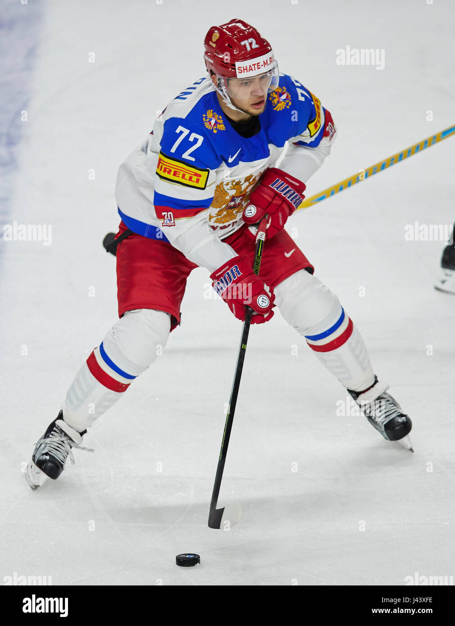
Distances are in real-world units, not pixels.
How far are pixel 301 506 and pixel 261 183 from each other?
1.04 m

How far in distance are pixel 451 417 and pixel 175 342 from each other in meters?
1.64

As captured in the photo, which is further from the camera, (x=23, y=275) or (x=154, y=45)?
(x=154, y=45)

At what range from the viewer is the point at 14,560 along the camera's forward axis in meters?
4.02

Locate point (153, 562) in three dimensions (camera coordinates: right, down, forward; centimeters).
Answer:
(-19, 65, 397)

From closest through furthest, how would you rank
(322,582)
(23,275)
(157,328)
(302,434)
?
(322,582)
(157,328)
(302,434)
(23,275)

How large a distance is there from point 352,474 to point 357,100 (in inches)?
234

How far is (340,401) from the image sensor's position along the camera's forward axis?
568cm

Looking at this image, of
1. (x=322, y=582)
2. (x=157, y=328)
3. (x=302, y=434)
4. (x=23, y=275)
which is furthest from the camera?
(x=23, y=275)

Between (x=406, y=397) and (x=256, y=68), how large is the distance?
190 centimetres

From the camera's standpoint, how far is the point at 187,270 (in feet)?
15.9

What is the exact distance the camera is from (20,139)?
9.66 metres

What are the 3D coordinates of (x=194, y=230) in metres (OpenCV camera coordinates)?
(-0.09, -0.23, 4.35)

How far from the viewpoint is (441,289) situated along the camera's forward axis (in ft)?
23.8

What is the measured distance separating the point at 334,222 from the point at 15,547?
14.6ft

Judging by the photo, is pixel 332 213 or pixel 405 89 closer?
pixel 332 213

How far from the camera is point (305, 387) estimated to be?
5898 mm

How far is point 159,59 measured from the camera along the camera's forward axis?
1129 centimetres

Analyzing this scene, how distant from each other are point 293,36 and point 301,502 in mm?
7623

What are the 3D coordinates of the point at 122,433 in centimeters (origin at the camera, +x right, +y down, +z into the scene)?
(-37, 42, 539)

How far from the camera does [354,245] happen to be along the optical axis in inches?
311

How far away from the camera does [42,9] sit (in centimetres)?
1203

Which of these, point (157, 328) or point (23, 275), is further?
point (23, 275)
